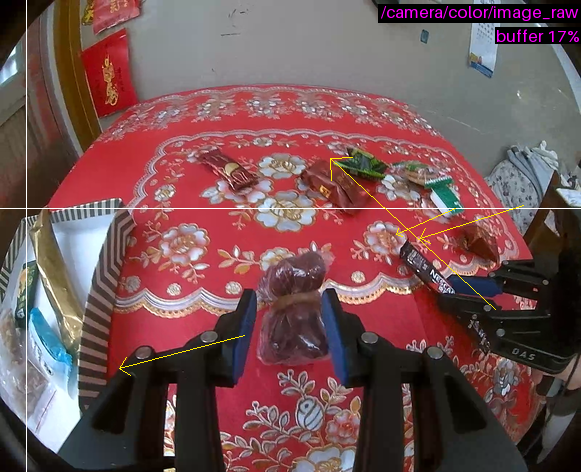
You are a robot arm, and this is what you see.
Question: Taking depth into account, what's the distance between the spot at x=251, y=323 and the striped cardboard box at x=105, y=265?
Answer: 0.136 metres

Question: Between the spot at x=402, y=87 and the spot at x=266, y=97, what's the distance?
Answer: Around 0.456 metres, point to point.

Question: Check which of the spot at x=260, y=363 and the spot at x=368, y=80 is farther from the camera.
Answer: The spot at x=368, y=80, it's more distant.

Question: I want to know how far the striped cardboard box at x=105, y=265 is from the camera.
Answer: The depth is 0.135 metres.

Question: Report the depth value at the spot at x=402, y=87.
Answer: Roughly 0.521 metres from the viewpoint.

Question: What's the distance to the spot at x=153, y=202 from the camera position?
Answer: Maybe 0.213 metres.

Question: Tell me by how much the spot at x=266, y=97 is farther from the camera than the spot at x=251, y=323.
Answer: 0.326 metres more distance.

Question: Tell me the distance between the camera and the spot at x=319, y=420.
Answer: Its depth is about 0.113 metres.

